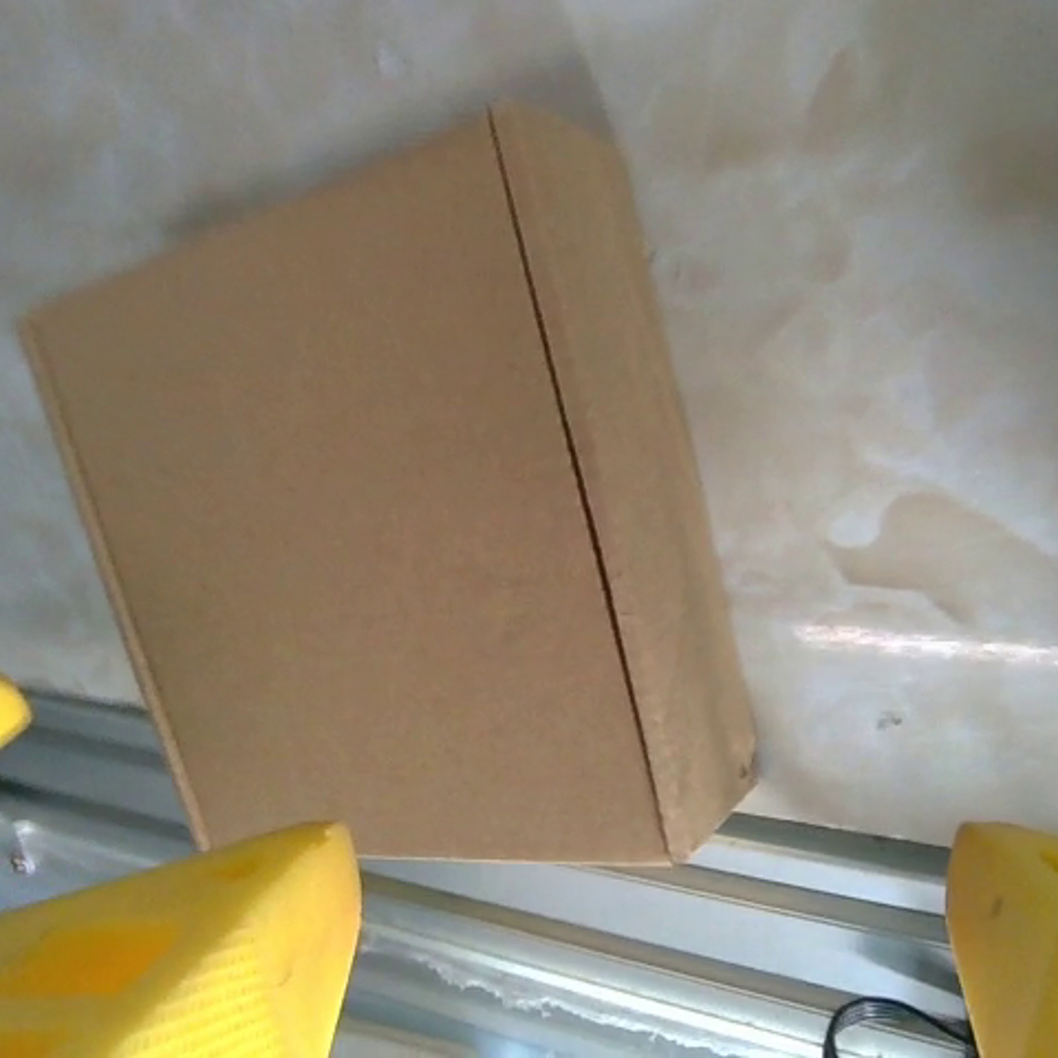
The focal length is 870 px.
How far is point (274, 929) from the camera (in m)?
0.074
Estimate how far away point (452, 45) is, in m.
0.209
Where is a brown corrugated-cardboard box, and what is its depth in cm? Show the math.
Location: (371, 430)
Endpoints: (304, 197), (524, 858)
Apparent span = sqrt((524 - 304)^2 + (858 - 197)^2) = 697 px
Actual span ≈ 14.9 cm
Depth = focal length * actual span / apparent span = 870 * 14.9 / 697 = 18.6 cm
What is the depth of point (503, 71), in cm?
20.6
